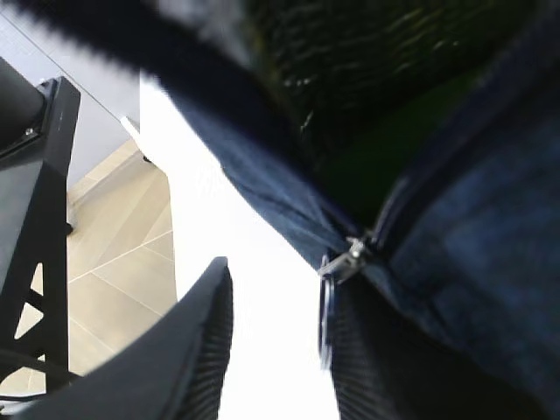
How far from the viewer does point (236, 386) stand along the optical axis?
0.209 meters

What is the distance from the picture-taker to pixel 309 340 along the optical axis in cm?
20.4

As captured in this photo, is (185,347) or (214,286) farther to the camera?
(214,286)

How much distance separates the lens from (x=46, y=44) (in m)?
1.377

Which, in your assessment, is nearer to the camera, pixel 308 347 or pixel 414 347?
pixel 414 347

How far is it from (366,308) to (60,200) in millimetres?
336

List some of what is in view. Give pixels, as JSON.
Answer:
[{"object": "long dark green cucumber", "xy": [372, 167]}]

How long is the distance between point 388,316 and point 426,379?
0.021 m

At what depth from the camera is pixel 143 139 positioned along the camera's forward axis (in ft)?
1.200

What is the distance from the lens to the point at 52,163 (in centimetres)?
35.1

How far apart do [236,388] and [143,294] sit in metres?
1.214

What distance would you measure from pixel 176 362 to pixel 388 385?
33mm

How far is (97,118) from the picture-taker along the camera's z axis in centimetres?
166.3

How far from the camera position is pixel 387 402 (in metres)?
0.061

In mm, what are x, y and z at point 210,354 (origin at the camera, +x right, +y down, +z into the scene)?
(-15, 32, 87)

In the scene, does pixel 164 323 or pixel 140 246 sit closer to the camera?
pixel 164 323

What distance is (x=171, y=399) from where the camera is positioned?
0.195 ft

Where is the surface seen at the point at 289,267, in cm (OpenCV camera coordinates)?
(0.4, 3.9, 23.0)
